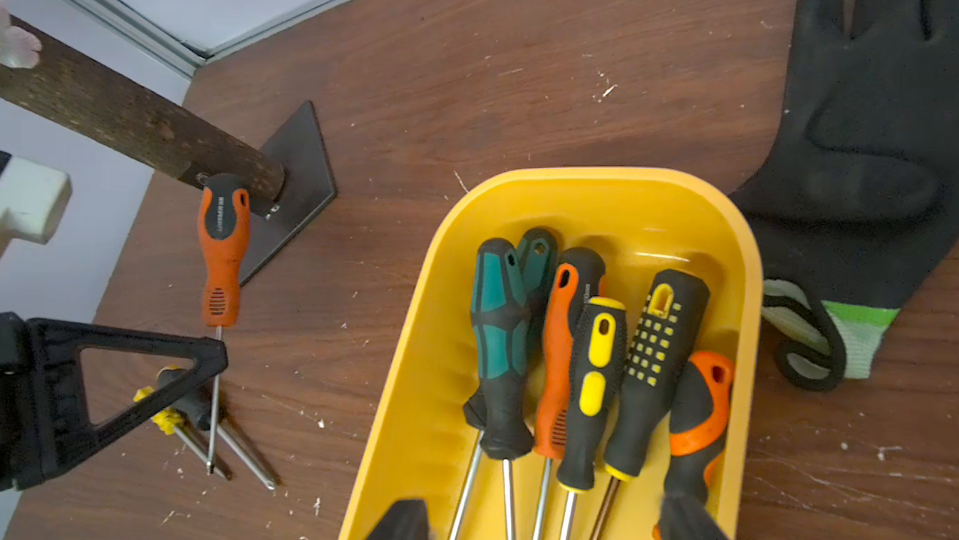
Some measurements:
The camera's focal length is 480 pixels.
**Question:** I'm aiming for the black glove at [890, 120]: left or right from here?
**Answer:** right

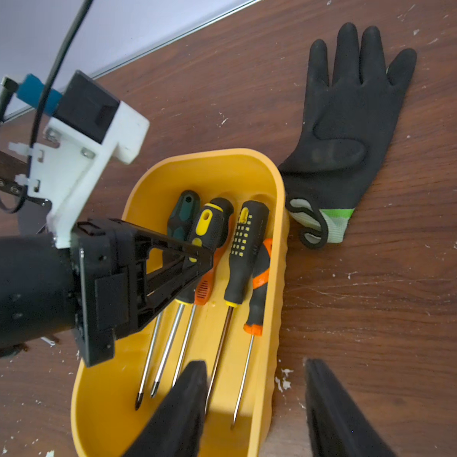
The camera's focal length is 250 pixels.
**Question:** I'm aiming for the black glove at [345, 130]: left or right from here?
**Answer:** right

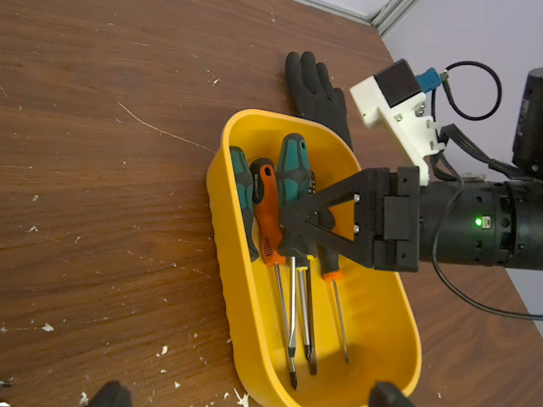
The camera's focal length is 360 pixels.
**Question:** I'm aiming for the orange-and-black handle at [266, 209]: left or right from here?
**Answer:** right

